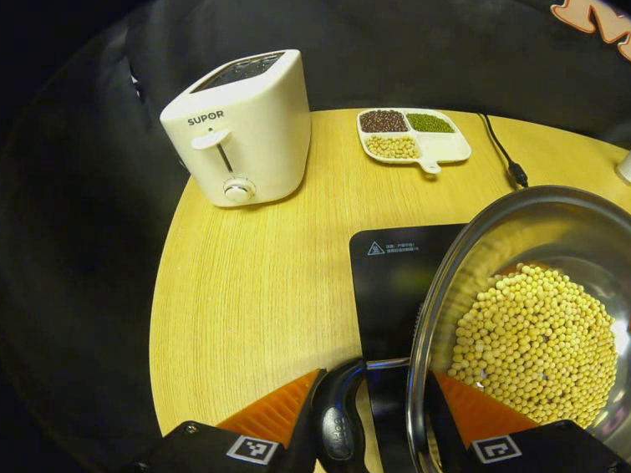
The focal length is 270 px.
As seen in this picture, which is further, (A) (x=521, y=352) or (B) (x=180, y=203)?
(B) (x=180, y=203)

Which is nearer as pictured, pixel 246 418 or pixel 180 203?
pixel 246 418

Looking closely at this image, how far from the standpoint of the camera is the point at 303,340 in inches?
8.44

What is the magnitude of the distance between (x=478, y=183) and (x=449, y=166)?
0.048m

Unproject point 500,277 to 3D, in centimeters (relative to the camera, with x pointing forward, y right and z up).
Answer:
(16.2, 13.6, -3.2)

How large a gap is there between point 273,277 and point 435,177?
0.776ft

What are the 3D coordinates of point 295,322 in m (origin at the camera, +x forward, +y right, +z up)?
(0.226, -0.020, -0.085)

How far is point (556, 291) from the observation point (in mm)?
147

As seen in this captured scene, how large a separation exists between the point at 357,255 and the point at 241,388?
16.8 cm

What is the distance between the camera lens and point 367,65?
0.365 m

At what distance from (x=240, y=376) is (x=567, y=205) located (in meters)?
0.304

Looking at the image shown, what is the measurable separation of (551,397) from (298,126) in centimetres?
37.9

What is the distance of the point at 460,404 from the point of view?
0.079m

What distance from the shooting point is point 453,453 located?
51mm

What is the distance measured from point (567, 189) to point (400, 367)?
0.183m

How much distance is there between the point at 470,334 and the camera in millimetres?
143

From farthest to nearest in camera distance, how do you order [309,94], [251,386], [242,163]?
[309,94] > [242,163] > [251,386]

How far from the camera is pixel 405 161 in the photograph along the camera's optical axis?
0.310 metres

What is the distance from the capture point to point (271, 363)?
206 mm

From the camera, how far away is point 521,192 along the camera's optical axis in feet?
0.408

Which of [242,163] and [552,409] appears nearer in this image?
[552,409]

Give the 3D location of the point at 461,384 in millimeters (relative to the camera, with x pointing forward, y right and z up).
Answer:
(95, 67, -81)

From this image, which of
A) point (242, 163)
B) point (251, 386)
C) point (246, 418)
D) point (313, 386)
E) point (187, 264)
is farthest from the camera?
point (187, 264)
